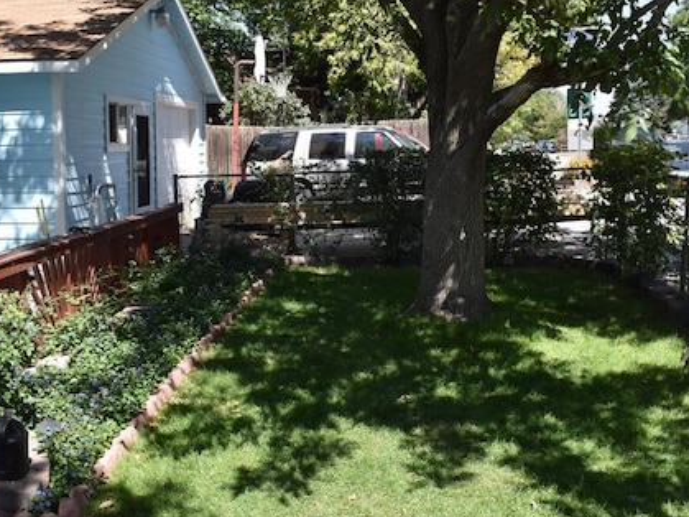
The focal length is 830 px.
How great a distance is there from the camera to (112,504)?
4212mm

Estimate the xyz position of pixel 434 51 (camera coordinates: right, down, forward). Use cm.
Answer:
(84, -191, 771)

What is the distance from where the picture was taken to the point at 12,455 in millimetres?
4045

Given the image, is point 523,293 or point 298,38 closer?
point 523,293

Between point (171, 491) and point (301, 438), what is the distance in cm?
98

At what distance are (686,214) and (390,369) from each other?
3.62 m

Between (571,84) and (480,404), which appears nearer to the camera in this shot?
(480,404)

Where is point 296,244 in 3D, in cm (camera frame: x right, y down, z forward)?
(-67, -20, 1164)

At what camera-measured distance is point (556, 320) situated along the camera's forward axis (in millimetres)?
7905

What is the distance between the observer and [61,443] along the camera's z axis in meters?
4.39

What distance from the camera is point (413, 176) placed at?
1098 cm

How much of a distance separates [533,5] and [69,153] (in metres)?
6.42

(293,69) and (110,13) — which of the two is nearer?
(110,13)

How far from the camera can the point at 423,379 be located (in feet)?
20.3

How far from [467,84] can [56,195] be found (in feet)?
18.3

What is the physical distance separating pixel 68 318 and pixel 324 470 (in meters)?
3.24

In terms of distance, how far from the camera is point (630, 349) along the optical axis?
6.90 metres

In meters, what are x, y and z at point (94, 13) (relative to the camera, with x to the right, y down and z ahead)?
(-3.65, -3.57, 12.01)

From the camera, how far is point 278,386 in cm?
606

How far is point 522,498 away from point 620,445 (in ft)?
3.23

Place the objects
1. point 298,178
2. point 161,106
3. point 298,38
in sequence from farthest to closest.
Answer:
point 298,38 > point 161,106 > point 298,178

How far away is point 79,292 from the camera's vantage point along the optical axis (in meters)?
7.87

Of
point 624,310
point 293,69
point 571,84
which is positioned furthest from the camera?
point 293,69
